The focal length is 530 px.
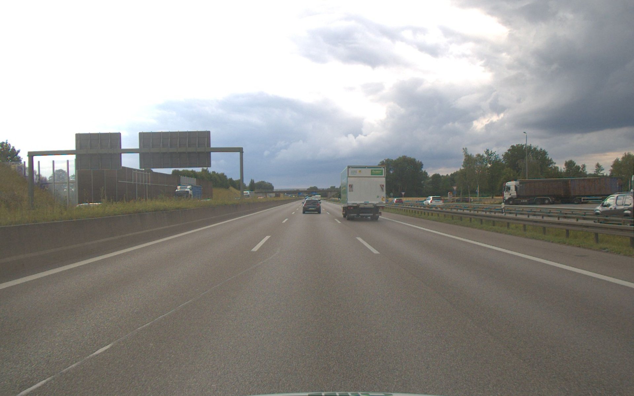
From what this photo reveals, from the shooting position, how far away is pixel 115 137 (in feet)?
216

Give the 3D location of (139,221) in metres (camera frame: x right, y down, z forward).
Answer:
(-6.45, 0.91, 18.79)

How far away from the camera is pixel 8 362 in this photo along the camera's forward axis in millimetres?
4894

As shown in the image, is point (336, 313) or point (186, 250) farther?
point (186, 250)

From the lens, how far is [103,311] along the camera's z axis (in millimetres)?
7155

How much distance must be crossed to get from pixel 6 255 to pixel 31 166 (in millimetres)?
61669

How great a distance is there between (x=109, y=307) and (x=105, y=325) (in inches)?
44.4

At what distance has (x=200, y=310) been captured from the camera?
7.12m

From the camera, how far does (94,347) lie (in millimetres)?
5344

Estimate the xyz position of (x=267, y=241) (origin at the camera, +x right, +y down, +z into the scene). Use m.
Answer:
(-1.87, 1.53, 18.28)

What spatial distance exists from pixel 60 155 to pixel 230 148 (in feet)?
67.8

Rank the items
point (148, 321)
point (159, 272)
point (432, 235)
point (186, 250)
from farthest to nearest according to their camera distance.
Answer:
point (432, 235) → point (186, 250) → point (159, 272) → point (148, 321)

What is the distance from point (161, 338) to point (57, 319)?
5.74 feet

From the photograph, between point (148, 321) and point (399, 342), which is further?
point (148, 321)

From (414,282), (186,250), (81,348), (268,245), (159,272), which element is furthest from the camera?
(268,245)

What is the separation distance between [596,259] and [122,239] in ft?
44.4

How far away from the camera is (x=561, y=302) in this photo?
25.6 ft

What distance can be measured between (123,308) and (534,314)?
554 cm

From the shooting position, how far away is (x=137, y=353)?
5179 millimetres

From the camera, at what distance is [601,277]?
10.2m

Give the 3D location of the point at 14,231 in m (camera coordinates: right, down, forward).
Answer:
(-6.29, 0.72, 10.89)

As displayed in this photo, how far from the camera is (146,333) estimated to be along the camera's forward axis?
19.4 feet
